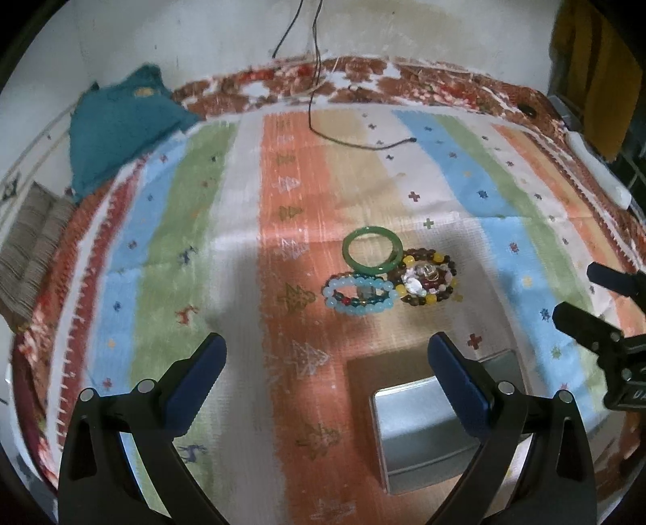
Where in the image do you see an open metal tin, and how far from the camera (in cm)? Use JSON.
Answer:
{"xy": [420, 436], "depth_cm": 18.7}

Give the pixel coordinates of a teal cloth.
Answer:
[121,129]

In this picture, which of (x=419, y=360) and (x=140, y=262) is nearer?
(x=419, y=360)

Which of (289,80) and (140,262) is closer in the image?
(140,262)

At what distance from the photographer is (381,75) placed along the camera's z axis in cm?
62.2

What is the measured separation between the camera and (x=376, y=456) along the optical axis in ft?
0.583

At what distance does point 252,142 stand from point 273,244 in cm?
27.1

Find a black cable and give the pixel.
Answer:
(363,147)

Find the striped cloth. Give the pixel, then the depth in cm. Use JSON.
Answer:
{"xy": [290, 209], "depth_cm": 33.8}

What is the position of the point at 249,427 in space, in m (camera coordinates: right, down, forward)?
(-0.072, 0.151, 0.189)

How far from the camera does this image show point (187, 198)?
0.360 meters

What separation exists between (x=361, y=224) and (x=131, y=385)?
0.365 meters

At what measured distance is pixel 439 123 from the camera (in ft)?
1.656

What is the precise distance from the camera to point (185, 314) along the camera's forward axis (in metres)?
0.255

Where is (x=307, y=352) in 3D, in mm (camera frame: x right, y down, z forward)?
(-19, 84, 232)

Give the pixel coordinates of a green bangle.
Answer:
[372,253]

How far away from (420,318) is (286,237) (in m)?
0.190

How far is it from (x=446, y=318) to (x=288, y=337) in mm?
176

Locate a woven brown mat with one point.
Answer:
(28, 258)

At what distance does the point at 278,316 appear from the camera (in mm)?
254

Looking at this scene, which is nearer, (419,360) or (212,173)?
(419,360)

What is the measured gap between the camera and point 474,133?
1.634 ft

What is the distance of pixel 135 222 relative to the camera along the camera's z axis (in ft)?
1.119
